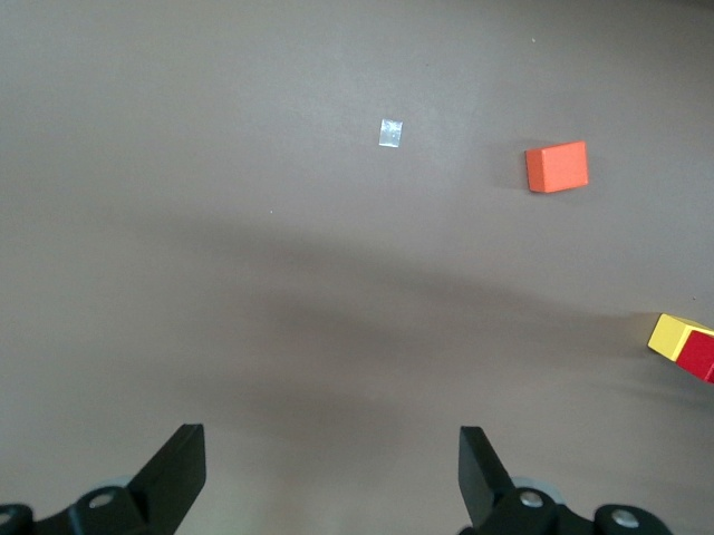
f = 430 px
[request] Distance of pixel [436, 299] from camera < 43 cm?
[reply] No.
